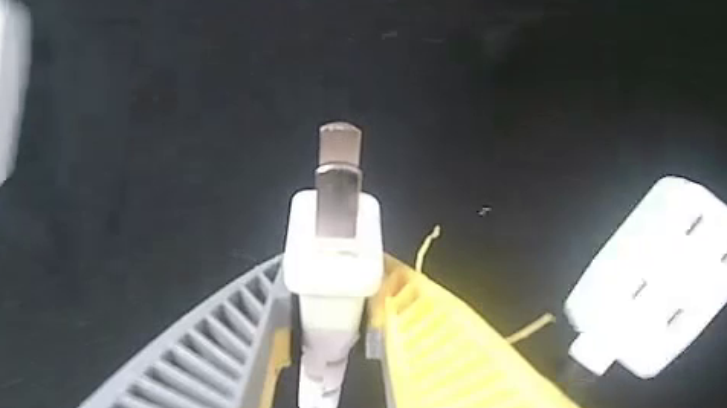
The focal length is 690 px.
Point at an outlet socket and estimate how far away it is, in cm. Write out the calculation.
Pixel: (669, 275)
Edge pixels: (586, 369), (724, 204)
Span in the image = √((724 - 586)² + (369 - 204)²) = 215 px
Real span ≈ 5.9 cm
Distance from the camera = focal length · real span / span in the image = 690 · 5.9 / 215 = 18.9 cm
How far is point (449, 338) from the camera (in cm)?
10.8
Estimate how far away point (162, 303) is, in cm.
20.2
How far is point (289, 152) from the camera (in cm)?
19.9
